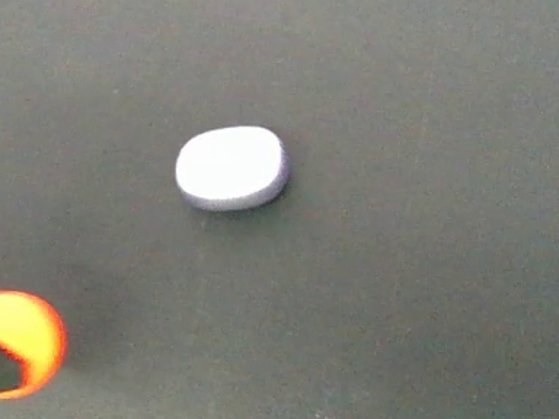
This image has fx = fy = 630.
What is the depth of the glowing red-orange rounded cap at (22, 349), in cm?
29.1
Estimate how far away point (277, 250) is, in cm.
33.6
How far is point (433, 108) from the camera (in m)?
0.349
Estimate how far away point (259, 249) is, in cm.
34.0
